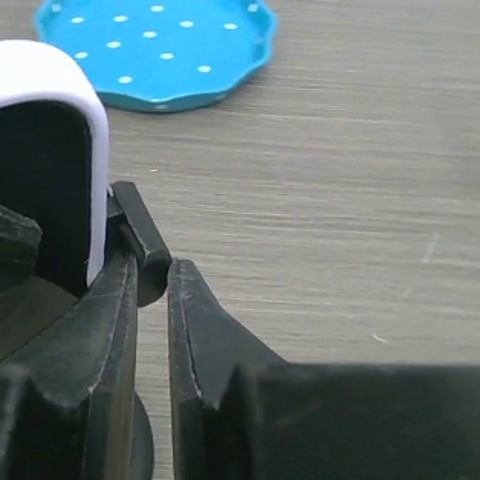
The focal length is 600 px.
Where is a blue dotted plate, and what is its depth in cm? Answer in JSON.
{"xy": [165, 35], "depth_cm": 50.1}
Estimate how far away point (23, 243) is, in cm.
9.8
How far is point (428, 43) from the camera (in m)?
0.525
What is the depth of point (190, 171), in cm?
42.2
